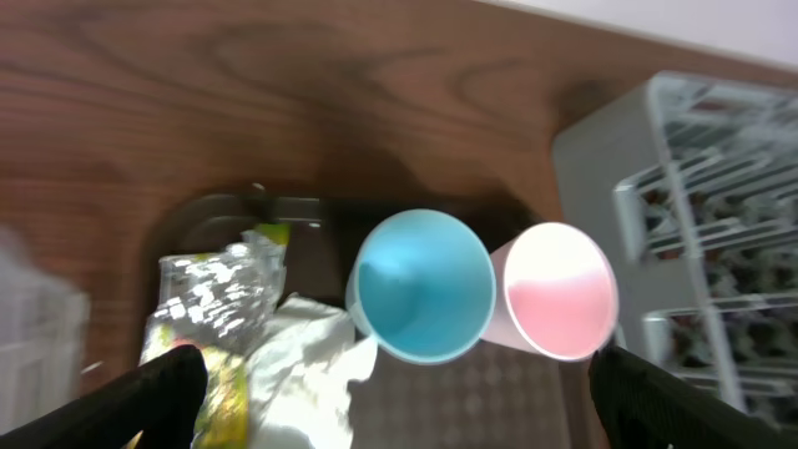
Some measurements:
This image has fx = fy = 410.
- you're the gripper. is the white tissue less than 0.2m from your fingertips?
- yep
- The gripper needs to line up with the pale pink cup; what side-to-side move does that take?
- The left-right offset of the pale pink cup with respect to the end effector is 0.099m to the right.
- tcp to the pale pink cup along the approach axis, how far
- For the fingertips to be even with the pale pink cup, the arm must advance 0.138m.
